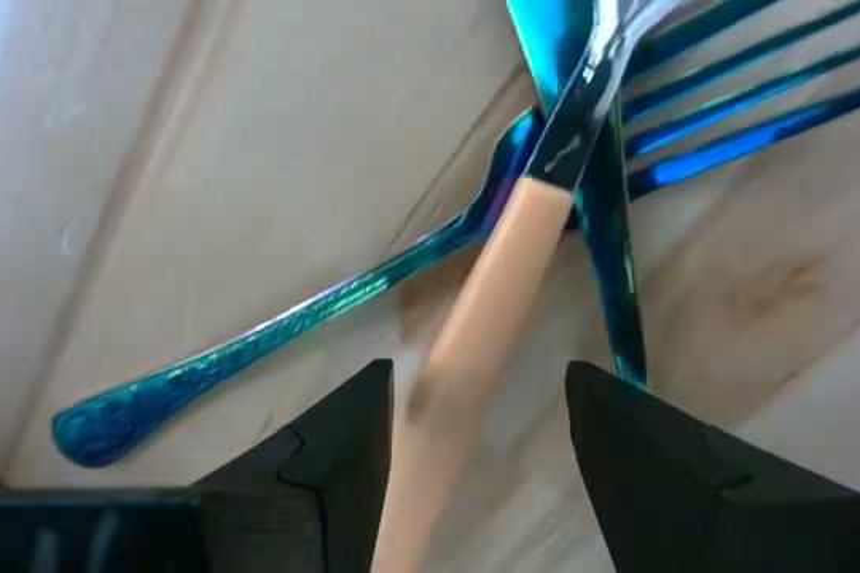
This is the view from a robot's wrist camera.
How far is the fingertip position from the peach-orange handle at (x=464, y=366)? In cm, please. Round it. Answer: 1
